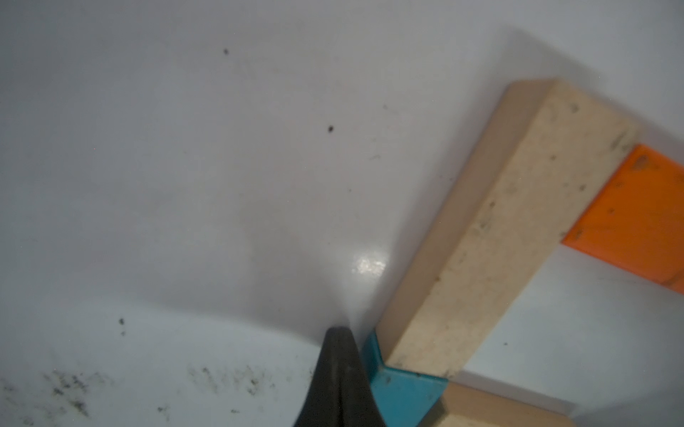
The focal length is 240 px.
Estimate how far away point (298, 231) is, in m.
0.07
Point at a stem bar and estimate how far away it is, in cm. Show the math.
Position in the image: (500, 230)
Opposite edges: (448, 195), (540, 266)
Size in the image = sqrt((540 - 448)^2 + (266 - 195)^2) = 116 px
Real size ≈ 3.2 cm
Distance = focal length * real size / size in the image = 240 * 3.2 / 116 = 6.6 cm
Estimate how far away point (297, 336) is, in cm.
9.3
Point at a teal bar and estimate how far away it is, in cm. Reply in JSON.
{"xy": [400, 387], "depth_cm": 8.5}
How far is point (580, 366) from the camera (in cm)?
11.0
